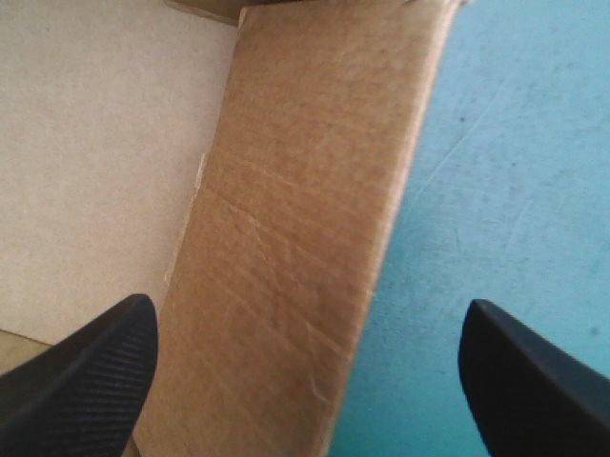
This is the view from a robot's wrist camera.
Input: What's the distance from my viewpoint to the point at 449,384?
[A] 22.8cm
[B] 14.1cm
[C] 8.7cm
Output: [A] 22.8cm
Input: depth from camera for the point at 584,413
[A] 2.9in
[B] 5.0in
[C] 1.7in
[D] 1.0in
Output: [A] 2.9in
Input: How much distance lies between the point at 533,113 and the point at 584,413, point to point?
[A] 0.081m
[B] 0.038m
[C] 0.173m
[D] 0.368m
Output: [C] 0.173m
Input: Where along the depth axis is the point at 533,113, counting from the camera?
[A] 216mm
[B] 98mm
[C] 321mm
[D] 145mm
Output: [A] 216mm
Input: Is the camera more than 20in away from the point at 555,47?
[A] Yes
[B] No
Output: [B] No
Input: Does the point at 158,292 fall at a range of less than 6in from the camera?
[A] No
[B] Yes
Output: [A] No
